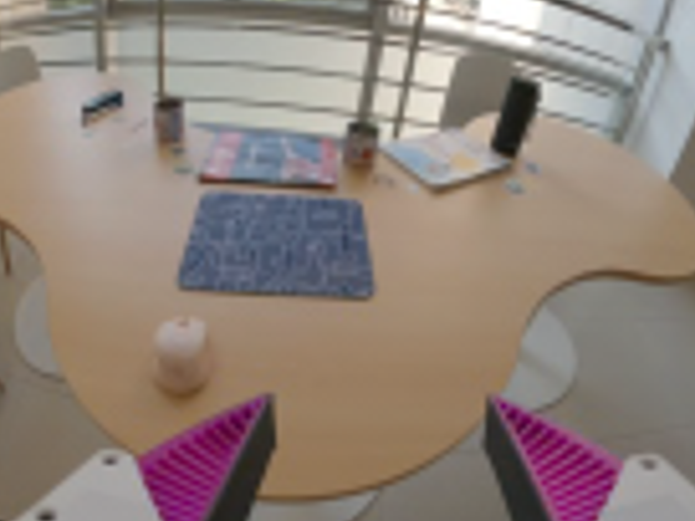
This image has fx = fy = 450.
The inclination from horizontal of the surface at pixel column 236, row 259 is 1°.
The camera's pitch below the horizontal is 42°.
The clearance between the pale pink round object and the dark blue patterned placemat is 83 millimeters.
